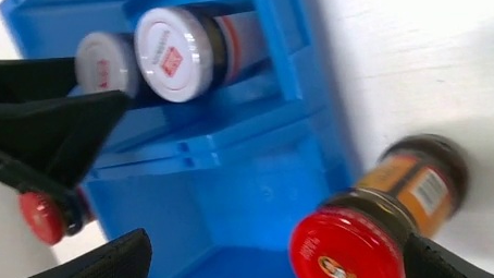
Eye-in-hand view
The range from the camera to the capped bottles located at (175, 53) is twenty-seven centimetres.
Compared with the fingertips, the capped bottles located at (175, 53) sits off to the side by seven centimetres left.
